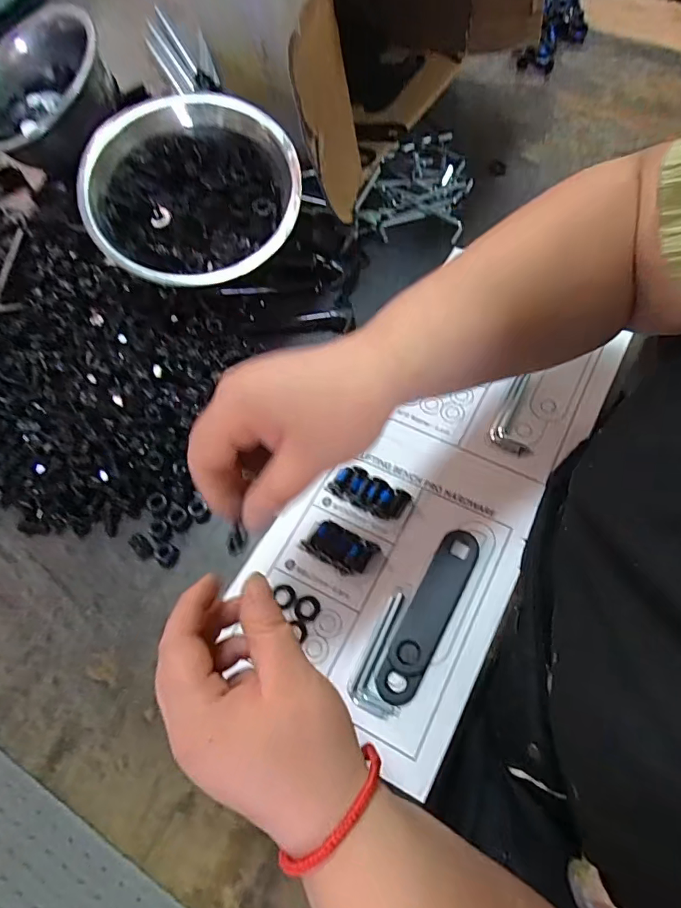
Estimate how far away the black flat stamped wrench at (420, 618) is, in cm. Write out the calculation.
Edges: (466, 532), (386, 703)
Physical size across the line of sight: about 14.0 cm
Size in pixels = sqrt((466 - 386)^2 + (703 - 532)^2) = 189 px
Focal length: about 470 px
Depth = focal length * physical size / size in pixels = 470 * 14.0 / 189 = 34.8 cm
